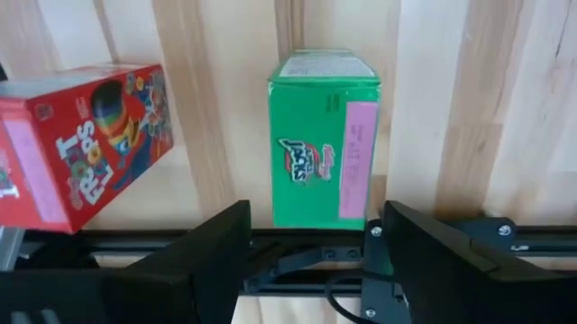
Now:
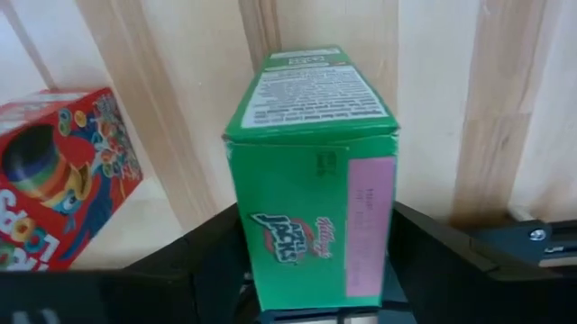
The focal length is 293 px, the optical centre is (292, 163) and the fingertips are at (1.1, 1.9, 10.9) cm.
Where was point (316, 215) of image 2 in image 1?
[323, 143]
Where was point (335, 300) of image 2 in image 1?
[330, 219]
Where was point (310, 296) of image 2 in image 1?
[310, 214]
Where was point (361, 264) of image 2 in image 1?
[351, 188]
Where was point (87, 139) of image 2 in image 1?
[142, 100]
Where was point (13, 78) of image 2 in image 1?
[88, 50]
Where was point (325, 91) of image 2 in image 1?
[336, 65]
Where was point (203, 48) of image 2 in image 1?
[242, 40]
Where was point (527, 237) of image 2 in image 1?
[496, 231]
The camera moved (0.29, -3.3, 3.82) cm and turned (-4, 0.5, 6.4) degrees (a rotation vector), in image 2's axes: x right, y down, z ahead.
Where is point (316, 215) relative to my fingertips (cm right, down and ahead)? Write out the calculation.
Match in image 1: (323, 143)
Lens distortion: small
Without the rotation = (323, 143) rotated by (4, -0.5, -6.4) degrees = (317, 119)
Parallax in y = 119 - 215 = -96 px
Pixels from centre = 119 - 163 = -44 px
Depth = (focal length * move down - pixels from centre * move ahead) / parallax = (293 * (-3.3) - (-44) * 3.82) / (-96) = (-966.9 - (-168.08)) / (-96) = -798.82 / (-96) = 8.3 cm
Right of the camera = (x - centre x) * depth / focal length = (316 - 292) * 8.3 / 293 = 0.7 cm
Down from the camera = (y - centre y) * depth / focal length = (215 - 163) * 8.3 / 293 = 1.5 cm
From the fingertips = (right, down, depth) - fingertips = (0.7, 1.5, 8.3) - (1.1, 1.9, 10.9) = (-0.4, -0.4, -2.6) cm
Between the fingers? maybe
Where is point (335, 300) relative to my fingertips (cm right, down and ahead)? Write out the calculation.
Match in image 1: (330, 219)
Lens distortion: small
Without the rotation = (330, 219) rotated by (4, -0.5, -6.4) degrees = (332, 194)
Parallax in y = 194 - 300 = -106 px
Pixels from centre = 194 - 163 = 31 px
Depth = (focal length * move down - pixels from centre * move ahead) / parallax = (293 * (-3.3) - 31 * 3.82) / (-106) = (-966.9 - 118.42) / (-106) = -1085.32 / (-106) = 10.2 cm
Right of the camera = (x - centre x) * depth / focal length = (335 - 292) * 10.2 / 293 = 1.5 cm
Down from the camera = (y - centre y) * depth / focal length = (300 - 163) * 10.2 / 293 = 4.8 cm
From the fingertips = (right, down, depth) - fingertips = (1.5, 4.8, 10.2) - (1.1, 1.9, 10.9) = (0.4, 2.9, -0.7) cm
Between the fingers? no
